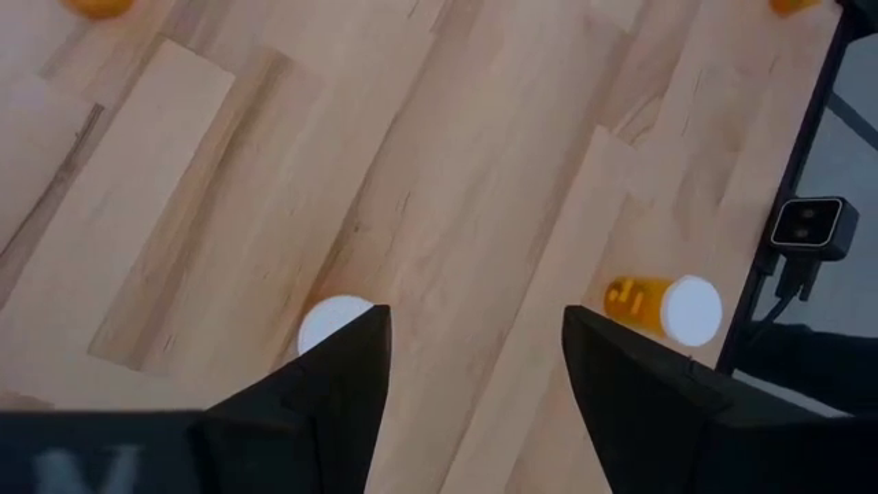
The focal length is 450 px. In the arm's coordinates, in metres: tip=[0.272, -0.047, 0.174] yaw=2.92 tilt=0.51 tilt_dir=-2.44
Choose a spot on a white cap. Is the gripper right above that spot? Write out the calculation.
White cap: pixel (693, 302)
Going straight down, the gripper lands at: (366, 295)
Gap right in the image ≈ 0.201 m
Gap up in the image ≈ -0.006 m
Image right, in the arm's axes = (cos(yaw), sin(yaw)) = (cos(2.92), sin(2.92)) = (-0.976, 0.220)
Image up, in the arm's axes = (-sin(yaw), cos(yaw)) = (-0.220, -0.976)
Move = gap right * image right + gap up * image up = 0.201 * (-0.976, 0.220) + (-0.006) * (-0.220, -0.976) = (-0.195, 0.050) m
Target = tip + move = (0.272, -0.047) + (-0.195, 0.050) = (0.077, 0.003) m
Distance to move = sqrt((-0.195)^2 + 0.050^2) = 0.201 m
Lined up (within 0.02 m)? 0.201 >= 0.02, so no
